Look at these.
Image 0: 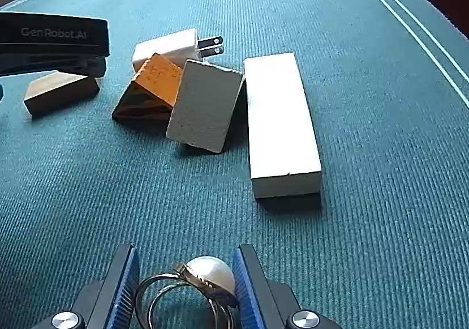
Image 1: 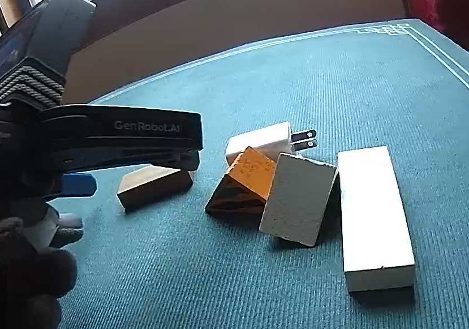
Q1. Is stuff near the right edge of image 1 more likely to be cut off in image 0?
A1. No.

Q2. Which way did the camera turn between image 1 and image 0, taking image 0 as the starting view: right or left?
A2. Left.

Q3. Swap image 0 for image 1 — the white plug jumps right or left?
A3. Right.

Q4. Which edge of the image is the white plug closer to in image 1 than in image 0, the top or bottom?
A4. Bottom.

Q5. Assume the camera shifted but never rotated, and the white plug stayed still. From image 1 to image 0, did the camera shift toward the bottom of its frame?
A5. Yes.

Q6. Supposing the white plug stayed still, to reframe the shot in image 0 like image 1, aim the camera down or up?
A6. Up.

